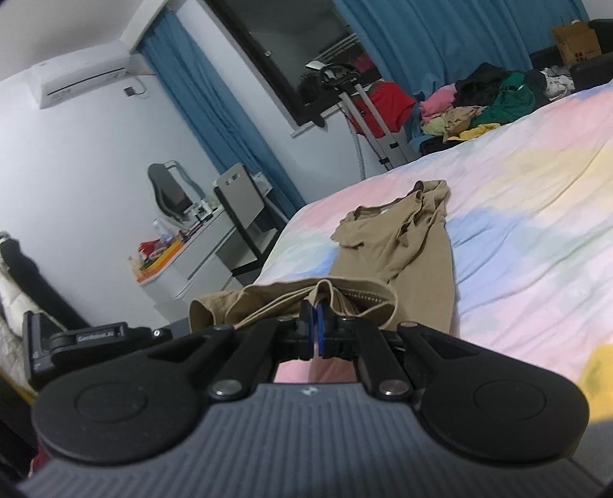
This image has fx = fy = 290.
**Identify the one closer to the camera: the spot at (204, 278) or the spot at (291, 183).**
The spot at (204, 278)

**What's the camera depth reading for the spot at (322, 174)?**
2.16m

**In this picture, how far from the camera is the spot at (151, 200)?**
1.71m

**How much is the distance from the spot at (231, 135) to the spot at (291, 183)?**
0.63m

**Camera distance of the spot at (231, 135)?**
2.10m

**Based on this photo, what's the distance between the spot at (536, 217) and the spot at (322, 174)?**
1.86m

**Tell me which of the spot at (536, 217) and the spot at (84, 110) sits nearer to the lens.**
The spot at (536, 217)

